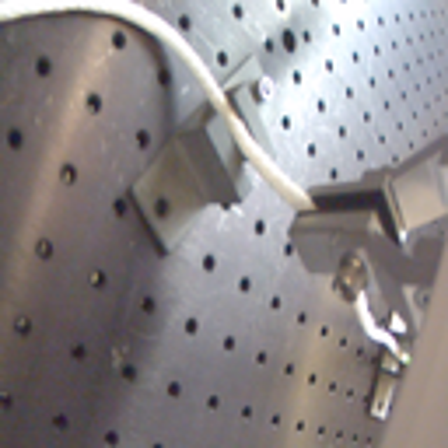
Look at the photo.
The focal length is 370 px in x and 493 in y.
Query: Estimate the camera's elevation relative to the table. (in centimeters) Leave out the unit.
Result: 14.8
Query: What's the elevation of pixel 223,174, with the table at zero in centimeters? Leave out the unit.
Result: 2.5
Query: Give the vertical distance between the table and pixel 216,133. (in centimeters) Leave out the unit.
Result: 2.8
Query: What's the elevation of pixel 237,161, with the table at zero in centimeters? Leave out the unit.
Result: 2.9
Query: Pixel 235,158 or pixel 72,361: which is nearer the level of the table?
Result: pixel 72,361
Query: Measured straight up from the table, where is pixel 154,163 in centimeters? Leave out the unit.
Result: 0.0
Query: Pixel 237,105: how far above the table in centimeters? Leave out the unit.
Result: 2.7
